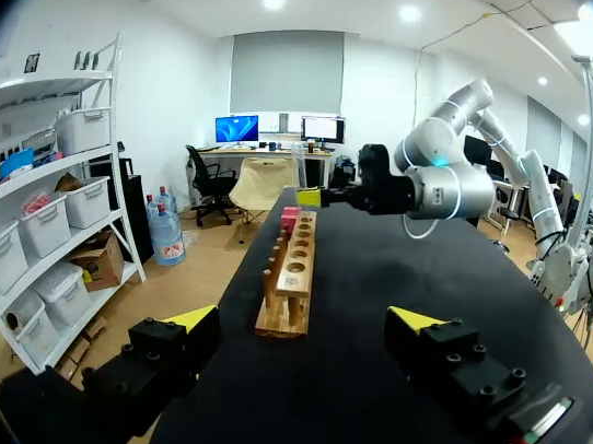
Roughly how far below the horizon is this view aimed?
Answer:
22 degrees
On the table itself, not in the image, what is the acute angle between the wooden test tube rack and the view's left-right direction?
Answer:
82 degrees
